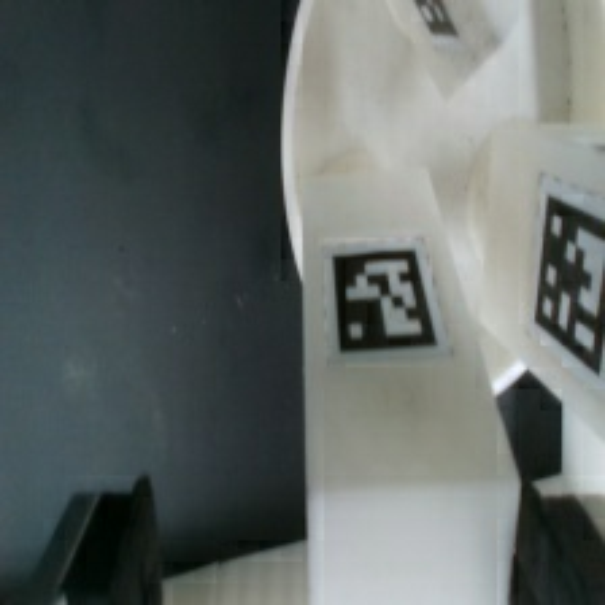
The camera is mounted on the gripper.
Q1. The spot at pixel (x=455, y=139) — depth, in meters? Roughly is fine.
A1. 0.15 meters

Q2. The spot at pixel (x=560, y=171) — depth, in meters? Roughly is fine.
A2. 0.10 meters

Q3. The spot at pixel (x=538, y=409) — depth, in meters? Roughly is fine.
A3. 0.18 meters

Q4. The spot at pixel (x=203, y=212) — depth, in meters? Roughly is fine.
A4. 0.16 meters

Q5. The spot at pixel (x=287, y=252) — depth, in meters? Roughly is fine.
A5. 0.16 meters

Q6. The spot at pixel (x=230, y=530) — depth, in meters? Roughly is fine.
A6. 0.19 meters

